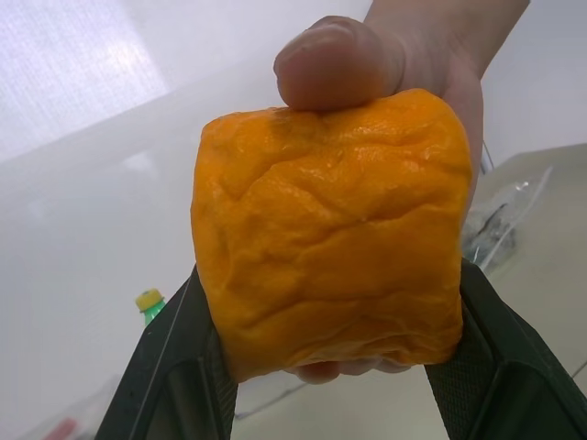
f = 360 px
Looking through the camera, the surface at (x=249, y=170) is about 67 mm away.
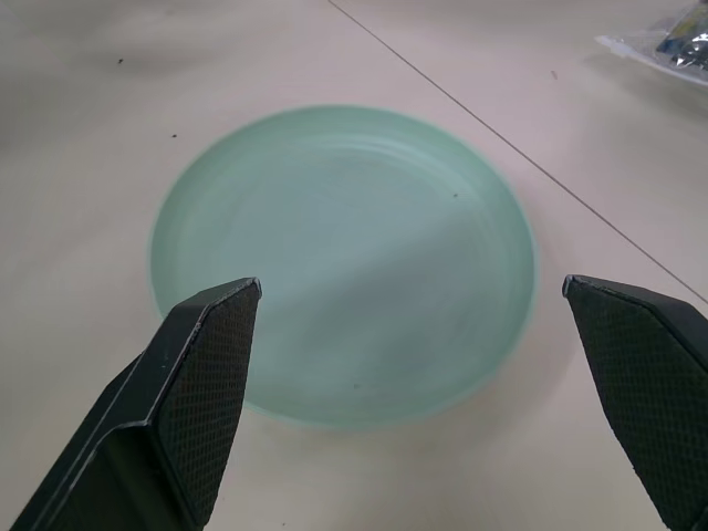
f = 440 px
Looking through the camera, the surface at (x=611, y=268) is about 264 mm away.
